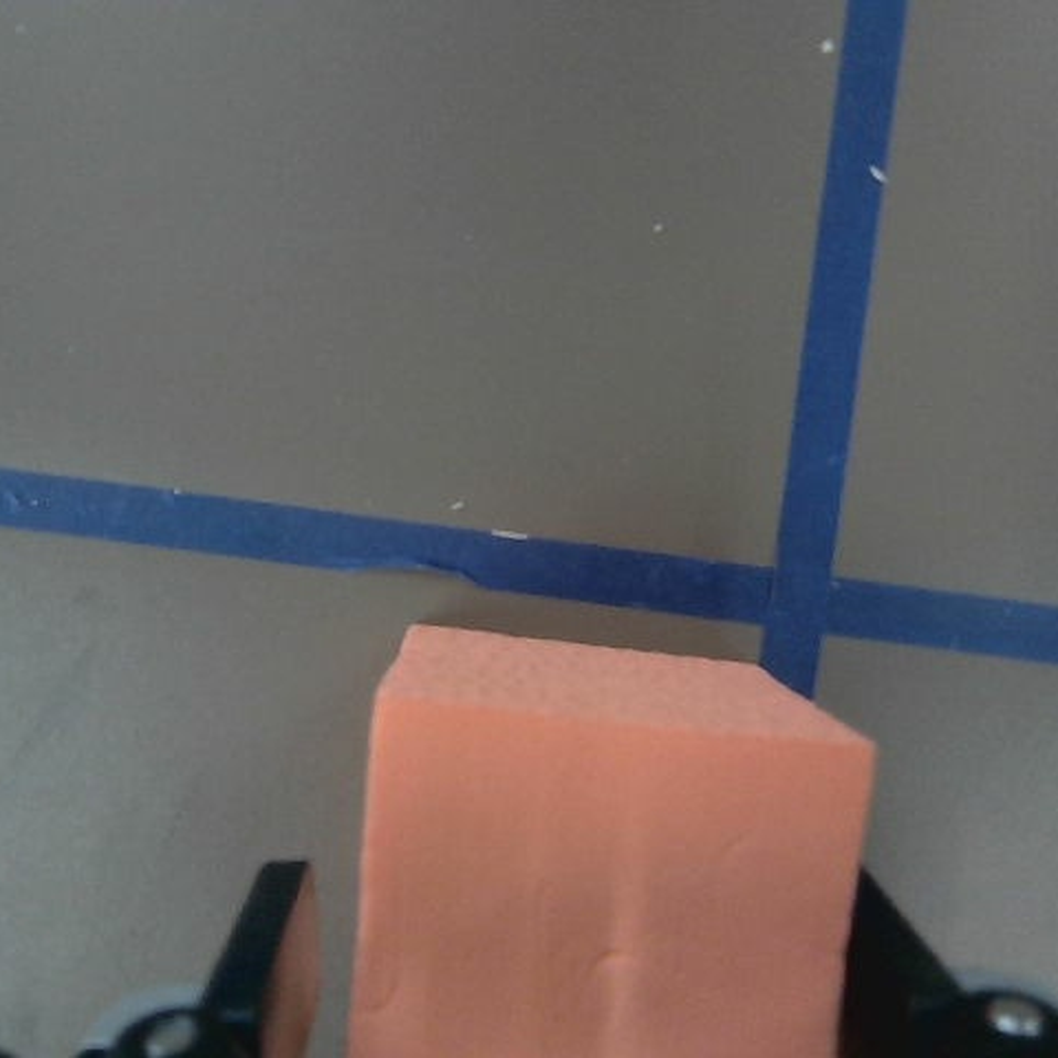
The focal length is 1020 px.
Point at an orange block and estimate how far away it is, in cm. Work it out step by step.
Position in the image: (613, 849)
Edge pixels: (364, 839), (856, 876)
Size in pixels = √((856 - 364)² + (876 - 839)²) = 493 px
Actual size ≈ 5.5 cm
Distance from the camera = focal length · actual size / size in pixels = 1020 · 5.5 / 493 = 11.4 cm
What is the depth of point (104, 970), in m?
0.18
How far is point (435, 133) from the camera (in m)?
0.17
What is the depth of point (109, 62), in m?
0.17
